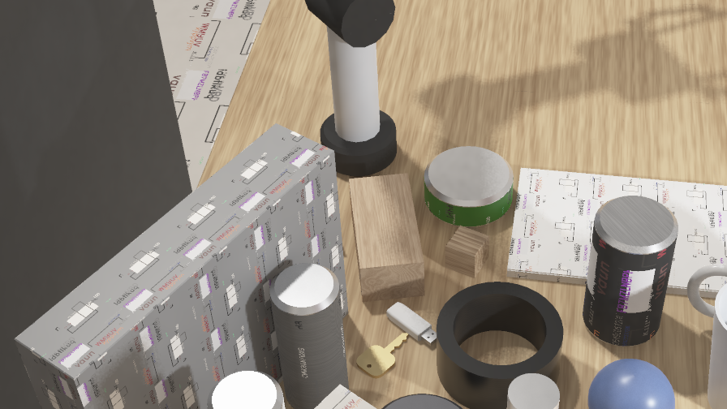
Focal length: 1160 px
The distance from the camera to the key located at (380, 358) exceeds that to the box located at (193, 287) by 7 inches.
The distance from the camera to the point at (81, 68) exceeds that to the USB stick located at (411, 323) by 16 inches.
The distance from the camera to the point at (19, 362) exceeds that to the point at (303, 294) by 17 inches.
